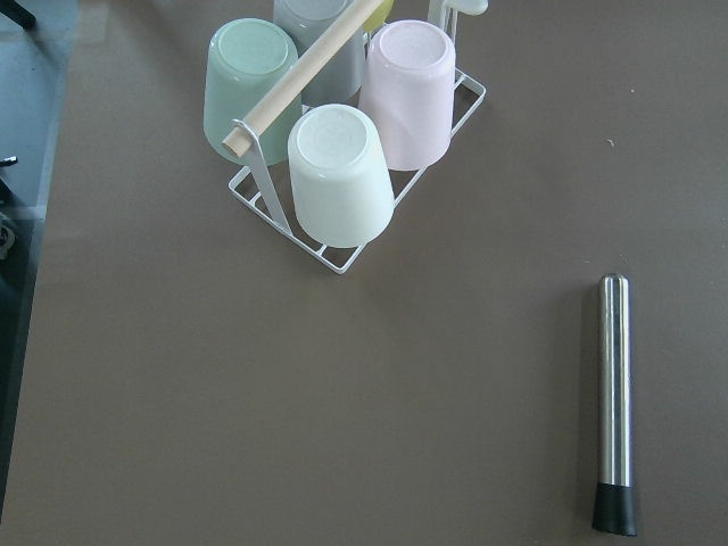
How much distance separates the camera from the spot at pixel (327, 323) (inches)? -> 18.1 in
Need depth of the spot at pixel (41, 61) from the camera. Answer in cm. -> 153.3 cm
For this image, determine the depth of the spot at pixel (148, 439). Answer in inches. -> 17.1 in
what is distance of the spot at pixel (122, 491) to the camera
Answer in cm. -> 42.3 cm
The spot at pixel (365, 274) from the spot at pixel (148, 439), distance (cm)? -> 22.7 cm
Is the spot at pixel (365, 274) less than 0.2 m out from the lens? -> no
